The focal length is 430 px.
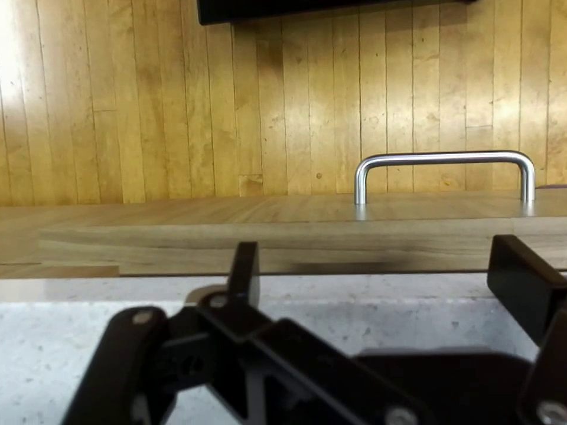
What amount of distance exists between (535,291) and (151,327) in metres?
0.111

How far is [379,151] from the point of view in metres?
0.995

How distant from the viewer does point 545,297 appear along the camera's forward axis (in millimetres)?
126

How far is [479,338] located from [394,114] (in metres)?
0.891

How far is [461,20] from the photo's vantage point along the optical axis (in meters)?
0.937

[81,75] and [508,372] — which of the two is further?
[81,75]

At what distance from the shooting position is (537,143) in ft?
3.122

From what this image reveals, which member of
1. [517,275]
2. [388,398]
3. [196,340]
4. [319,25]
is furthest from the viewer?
[319,25]

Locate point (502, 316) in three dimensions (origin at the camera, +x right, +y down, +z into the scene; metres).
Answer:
(0.077, 0.036, 0.150)

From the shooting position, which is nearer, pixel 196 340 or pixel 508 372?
pixel 508 372

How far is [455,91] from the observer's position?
3.146ft

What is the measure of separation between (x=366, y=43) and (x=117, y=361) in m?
0.989

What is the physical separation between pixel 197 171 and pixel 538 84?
794mm

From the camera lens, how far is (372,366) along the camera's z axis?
0.301 ft

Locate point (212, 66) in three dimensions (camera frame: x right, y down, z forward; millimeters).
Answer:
(-165, -339, 1009)

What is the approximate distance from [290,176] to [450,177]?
36.8 centimetres

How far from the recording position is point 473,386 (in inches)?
3.40

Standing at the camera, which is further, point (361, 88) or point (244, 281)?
point (361, 88)

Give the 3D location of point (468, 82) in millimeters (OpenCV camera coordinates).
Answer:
(410, -288, 954)

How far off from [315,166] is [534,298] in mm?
895

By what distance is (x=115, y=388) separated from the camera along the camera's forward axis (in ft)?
0.283

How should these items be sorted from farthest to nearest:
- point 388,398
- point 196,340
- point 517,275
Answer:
point 517,275
point 196,340
point 388,398

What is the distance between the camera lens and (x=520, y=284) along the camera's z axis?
139mm
